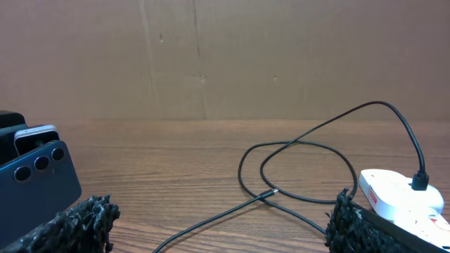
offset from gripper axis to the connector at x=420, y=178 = 229 millimetres to the right, 94 millimetres down
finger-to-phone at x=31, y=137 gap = 281 millimetres
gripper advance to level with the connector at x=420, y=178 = 143 millimetres
